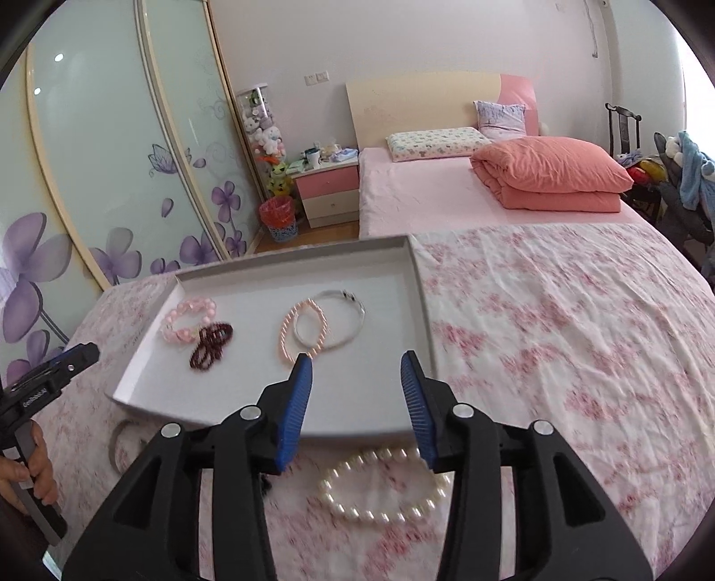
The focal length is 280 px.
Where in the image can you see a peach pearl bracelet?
(304, 328)

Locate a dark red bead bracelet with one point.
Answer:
[212,346]

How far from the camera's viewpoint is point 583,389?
0.148 metres

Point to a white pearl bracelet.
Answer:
[384,489]

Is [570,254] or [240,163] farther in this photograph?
[240,163]

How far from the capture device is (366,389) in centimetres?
19.6

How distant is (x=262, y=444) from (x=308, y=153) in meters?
2.012

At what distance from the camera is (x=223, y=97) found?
4.946ft

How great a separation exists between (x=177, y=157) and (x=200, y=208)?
0.338m

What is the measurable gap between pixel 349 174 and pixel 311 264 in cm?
160.2

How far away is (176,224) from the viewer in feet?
3.854

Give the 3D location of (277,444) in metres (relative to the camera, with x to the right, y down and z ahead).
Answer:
(-0.023, 0.044, 0.067)

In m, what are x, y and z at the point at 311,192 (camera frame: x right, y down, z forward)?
(-0.315, -0.682, 1.825)

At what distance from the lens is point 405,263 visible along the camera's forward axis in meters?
0.286

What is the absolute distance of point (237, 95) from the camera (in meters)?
1.532

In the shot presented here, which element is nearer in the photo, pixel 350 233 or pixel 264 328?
pixel 264 328

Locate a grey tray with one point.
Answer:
(415, 287)

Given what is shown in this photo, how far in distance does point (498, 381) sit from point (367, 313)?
0.132 metres

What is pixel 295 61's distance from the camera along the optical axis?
1.460 metres

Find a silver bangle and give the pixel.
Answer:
[339, 320]

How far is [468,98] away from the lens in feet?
5.037

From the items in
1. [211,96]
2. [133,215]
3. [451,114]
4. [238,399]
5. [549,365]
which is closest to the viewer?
[549,365]

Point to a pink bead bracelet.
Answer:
(187,320)
